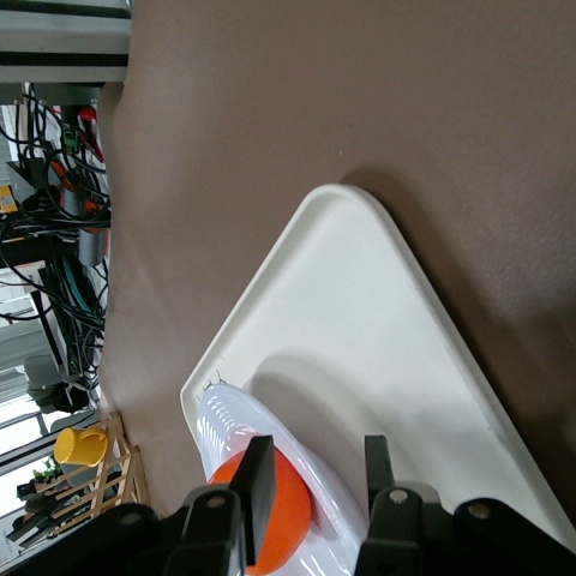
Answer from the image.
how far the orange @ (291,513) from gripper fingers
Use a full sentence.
The orange @ (291,513) is located 13.3cm from the end effector's fingertips.
